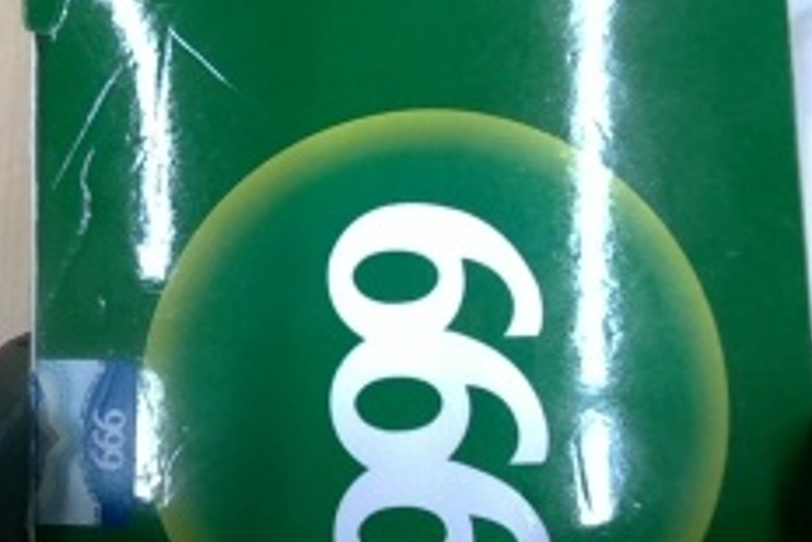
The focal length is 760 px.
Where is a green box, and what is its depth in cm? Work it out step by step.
Position in the image: (421, 326)
Edge pixels: (38, 356), (811, 344)
Apparent size = √((811 − 38)² + (356 − 344)²) = 773 px
Real size ≈ 7.9 cm
Depth = focal length × real size ÷ apparent size = 760 × 7.9 ÷ 773 = 7.8 cm
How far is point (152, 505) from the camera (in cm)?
7.6
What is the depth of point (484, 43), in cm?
7.8
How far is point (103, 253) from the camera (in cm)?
7.8
